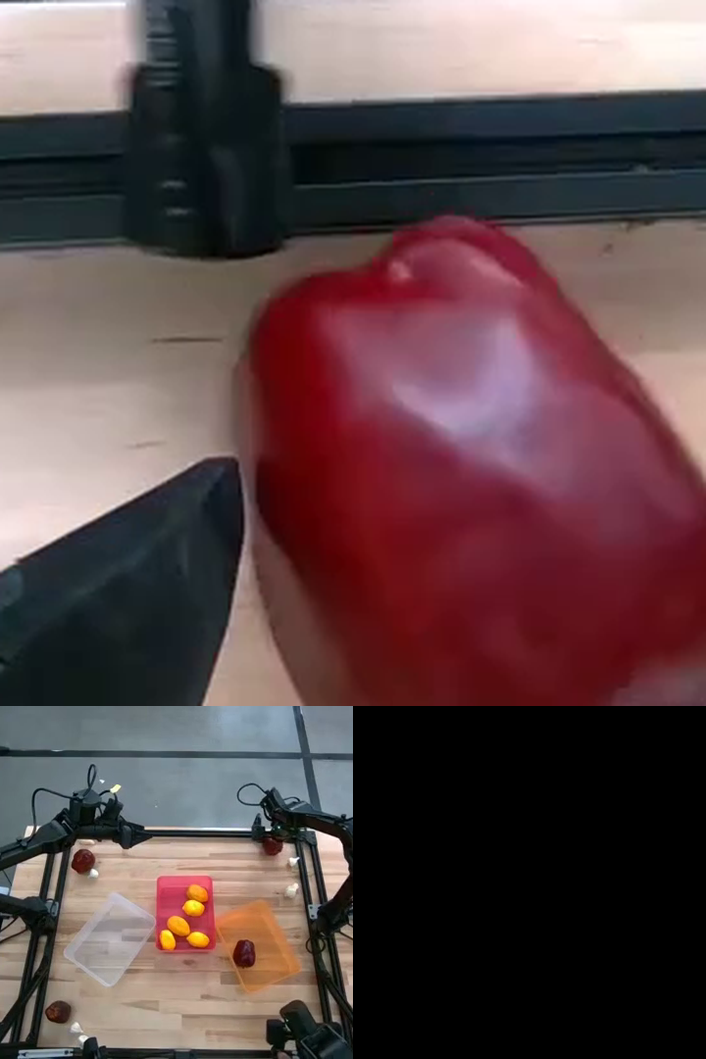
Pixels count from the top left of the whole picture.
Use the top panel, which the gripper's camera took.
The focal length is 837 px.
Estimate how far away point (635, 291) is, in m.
0.157
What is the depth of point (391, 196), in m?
0.138
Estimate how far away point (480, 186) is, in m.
0.139
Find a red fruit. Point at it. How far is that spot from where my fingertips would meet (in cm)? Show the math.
Where the fingertips would meet: at (531, 495), depth ≈ 10.9 cm
Red fruit: at (486, 540), depth ≈ 9.9 cm
Ahead = object depth − fingertip depth = 9.9 − 10.9 = -1.0 cm
Right of the fingertips ≈ -0.6 cm
Down from the fingertips ≈ 0.4 cm
Distance = √(ahead² + right² + down²) = √((-1.0)² + (-0.6)² + 0.4²) = 1.2 cm
